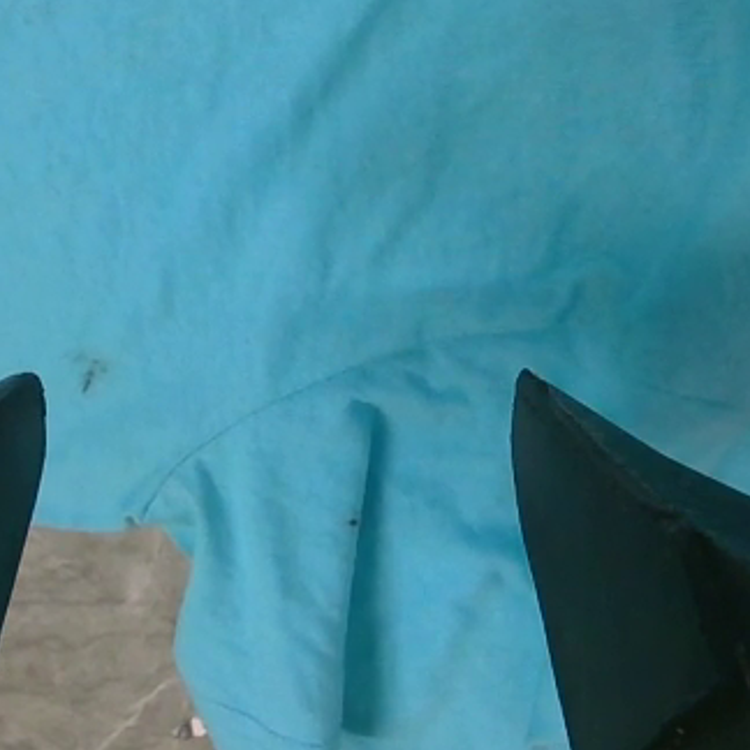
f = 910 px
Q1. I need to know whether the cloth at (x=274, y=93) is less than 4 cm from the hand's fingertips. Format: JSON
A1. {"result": false}

